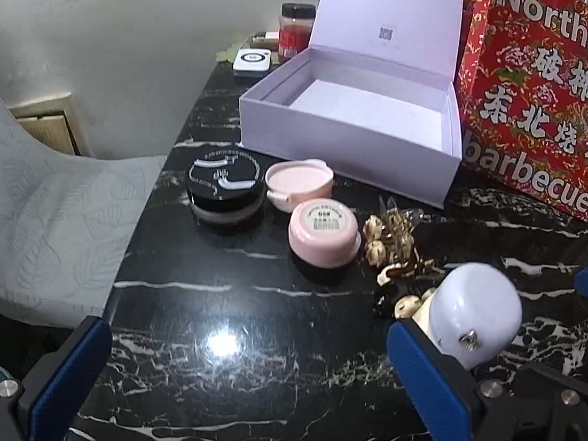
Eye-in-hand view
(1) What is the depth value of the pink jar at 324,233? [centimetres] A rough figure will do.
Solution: 22 centimetres.
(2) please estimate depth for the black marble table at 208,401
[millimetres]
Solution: 175 millimetres.
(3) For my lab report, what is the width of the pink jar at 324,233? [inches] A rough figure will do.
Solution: 2 inches.
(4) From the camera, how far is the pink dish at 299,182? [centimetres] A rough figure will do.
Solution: 28 centimetres.
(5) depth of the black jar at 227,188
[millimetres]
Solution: 259 millimetres.
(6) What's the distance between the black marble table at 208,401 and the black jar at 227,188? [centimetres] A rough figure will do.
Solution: 16 centimetres.
